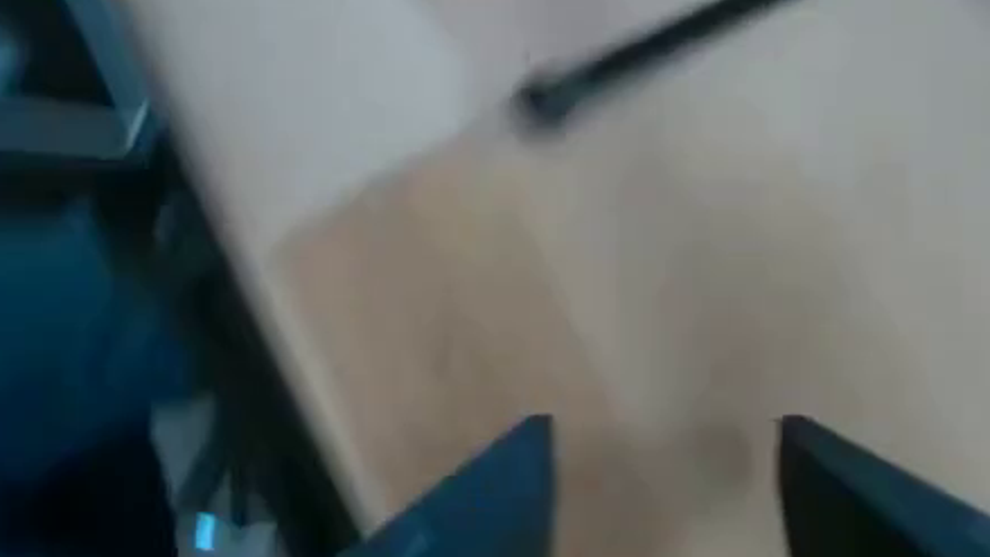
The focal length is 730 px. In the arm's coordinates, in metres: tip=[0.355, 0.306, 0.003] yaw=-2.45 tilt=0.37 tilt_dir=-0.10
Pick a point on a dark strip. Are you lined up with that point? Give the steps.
Dark strip: at (716, 19)
Where the gripper would land: (681, 434)
Error right in the picture ≈ 0.005 m
Error up in the picture ≈ 0.064 m
Picture right, in the arm's axes = (cos(yaw), sin(yaw)) = (cos(-2.45), sin(-2.45)) = (-0.770, -0.638)
Picture up, in the arm's axes = (-sin(yaw), cos(yaw)) = (0.638, -0.770)
Move = error right · picture right + error up · picture up = 0.005 · (-0.770, -0.638) + 0.064 · (0.638, -0.770) = (0.037, -0.052) m
Target = tip + move = (0.355, 0.306) + (0.037, -0.052) = (0.392, 0.254) m
Length of the move = √(0.037² + (-0.052)²) = 0.064 m
Lined up (within 0.02 m)? 0.064 ≥ 0.02, so no
